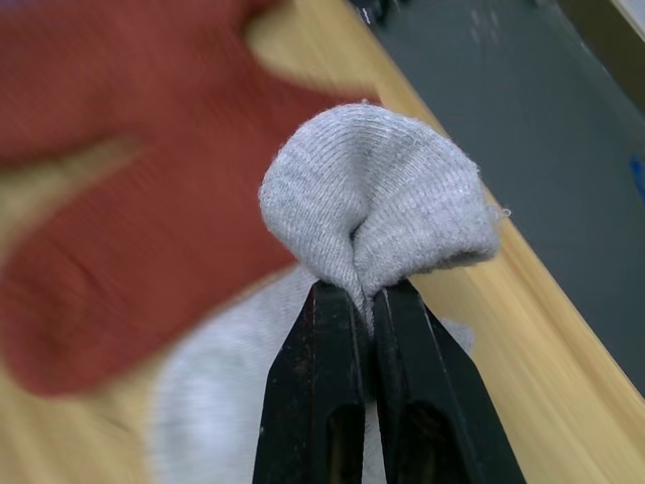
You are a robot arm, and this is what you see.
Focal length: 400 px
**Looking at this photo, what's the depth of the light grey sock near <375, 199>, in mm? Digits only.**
88

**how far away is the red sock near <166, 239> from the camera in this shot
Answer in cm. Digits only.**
16

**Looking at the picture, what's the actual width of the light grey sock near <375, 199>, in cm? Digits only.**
4

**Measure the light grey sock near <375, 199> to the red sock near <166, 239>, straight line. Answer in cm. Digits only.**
10

